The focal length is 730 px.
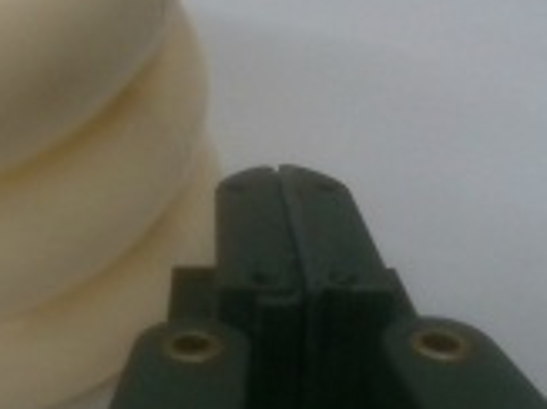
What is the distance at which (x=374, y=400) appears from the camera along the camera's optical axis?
0.250ft

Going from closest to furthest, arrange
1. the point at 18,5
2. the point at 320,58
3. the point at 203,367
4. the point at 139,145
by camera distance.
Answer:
the point at 203,367 → the point at 18,5 → the point at 139,145 → the point at 320,58

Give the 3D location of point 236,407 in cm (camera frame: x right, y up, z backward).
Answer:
(-0.3, -1.7, -6.2)

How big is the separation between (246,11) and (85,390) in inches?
6.10

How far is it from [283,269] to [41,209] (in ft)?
0.137

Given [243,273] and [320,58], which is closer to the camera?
[243,273]

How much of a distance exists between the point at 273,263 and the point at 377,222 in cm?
11.0

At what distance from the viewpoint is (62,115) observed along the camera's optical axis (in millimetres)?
88

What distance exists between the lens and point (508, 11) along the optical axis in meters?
0.248

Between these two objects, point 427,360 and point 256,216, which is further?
point 256,216

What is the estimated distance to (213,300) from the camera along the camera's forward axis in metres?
0.081

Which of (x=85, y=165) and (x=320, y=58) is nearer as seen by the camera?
(x=85, y=165)

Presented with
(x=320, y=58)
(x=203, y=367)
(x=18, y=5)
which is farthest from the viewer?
(x=320, y=58)

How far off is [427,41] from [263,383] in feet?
0.602

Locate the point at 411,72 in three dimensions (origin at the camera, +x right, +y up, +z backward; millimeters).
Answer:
(42, 41, -230)

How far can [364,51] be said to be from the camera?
0.778 ft

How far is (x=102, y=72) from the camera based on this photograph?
0.300 feet

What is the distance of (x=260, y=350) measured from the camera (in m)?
0.078

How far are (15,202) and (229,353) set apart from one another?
0.044 m

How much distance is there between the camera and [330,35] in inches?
9.58

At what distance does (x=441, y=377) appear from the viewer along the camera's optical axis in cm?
6.8

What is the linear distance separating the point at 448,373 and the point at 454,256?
117 millimetres

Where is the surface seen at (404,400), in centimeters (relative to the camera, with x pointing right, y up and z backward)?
(1.2, -1.8, -6.7)
